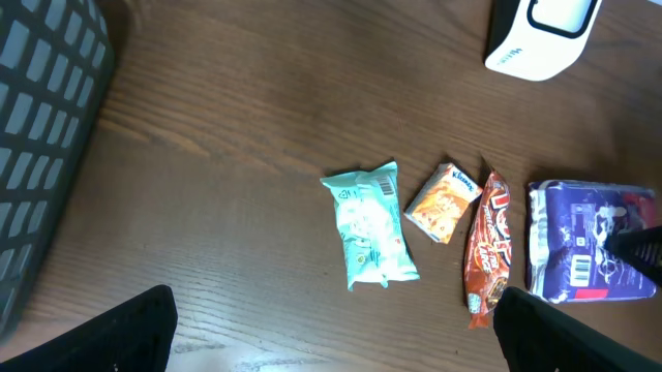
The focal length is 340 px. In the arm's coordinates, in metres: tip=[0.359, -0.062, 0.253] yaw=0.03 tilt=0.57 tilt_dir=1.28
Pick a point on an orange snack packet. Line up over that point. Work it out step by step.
Orange snack packet: pixel (488, 247)
Going straight down, the gripper lands at: (282, 239)
Offset right in the image ≈ 0.220 m
Offset up in the image ≈ -0.009 m
Image right, in the arm's axes = (cos(yaw), sin(yaw)) = (cos(0.03), sin(0.03)) = (1.000, 0.030)
Image up, in the arm's axes = (-sin(yaw), cos(yaw)) = (-0.030, 1.000)
Move = offset right × image right + offset up × image up = 0.220 × (1.000, 0.030) + (-0.009) × (-0.030, 1.000) = (0.220, -0.002) m
Goal = tip + move = (0.359, -0.062) + (0.220, -0.002) = (0.579, -0.064) m
Distance to move = √(0.220² + (-0.002)²) = 0.220 m
Lined up before moving (within 0.02 m)? 0.220 ≥ 0.02, so no
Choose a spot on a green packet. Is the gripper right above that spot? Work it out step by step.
Green packet: pixel (364, 190)
Going straight down, the gripper lands at: (282, 239)
Offset right in the image ≈ 0.079 m
Offset up in the image ≈ 0.051 m
Image right, in the arm's axes = (cos(yaw), sin(yaw)) = (cos(0.03), sin(0.03)) = (1.000, 0.030)
Image up, in the arm's axes = (-sin(yaw), cos(yaw)) = (-0.030, 1.000)
Move = offset right × image right + offset up × image up = 0.079 × (1.000, 0.030) + 0.051 × (-0.030, 1.000) = (0.077, 0.053) m
Goal = tip + move = (0.359, -0.062) + (0.077, 0.053) = (0.436, -0.009) m
Distance to move = √(0.077² + 0.053²) = 0.093 m
Lined up (within 0.02 m)? 0.093 ≥ 0.02, so no
